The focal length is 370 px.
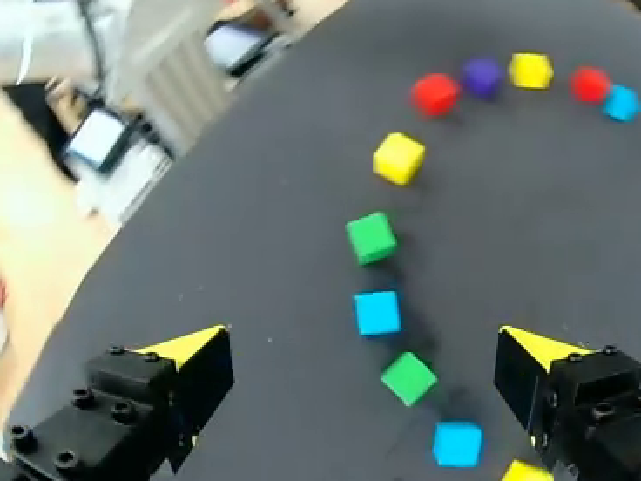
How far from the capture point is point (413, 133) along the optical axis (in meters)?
0.354

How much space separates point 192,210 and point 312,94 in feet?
0.587

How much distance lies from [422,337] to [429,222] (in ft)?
0.340

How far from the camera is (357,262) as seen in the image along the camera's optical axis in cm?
31.9

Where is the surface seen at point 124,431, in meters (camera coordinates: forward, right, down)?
(0.058, -0.040, 0.038)

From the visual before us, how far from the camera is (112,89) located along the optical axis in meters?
0.496

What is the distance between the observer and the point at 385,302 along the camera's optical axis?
275mm

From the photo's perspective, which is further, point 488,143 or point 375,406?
point 488,143

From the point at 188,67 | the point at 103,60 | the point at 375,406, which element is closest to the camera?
the point at 375,406

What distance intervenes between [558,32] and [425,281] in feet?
1.375

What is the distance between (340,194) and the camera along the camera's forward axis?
342 mm

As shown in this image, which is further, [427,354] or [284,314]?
[284,314]

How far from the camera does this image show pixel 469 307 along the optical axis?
293mm

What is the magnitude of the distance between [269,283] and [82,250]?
1265 mm

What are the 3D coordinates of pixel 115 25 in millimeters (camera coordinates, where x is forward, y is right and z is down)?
(434, -334, -315)

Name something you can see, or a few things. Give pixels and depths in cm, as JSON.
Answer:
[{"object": "green cube", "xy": [408, 375], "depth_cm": 25.5}]

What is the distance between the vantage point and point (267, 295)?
320 millimetres

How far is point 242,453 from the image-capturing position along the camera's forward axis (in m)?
0.278
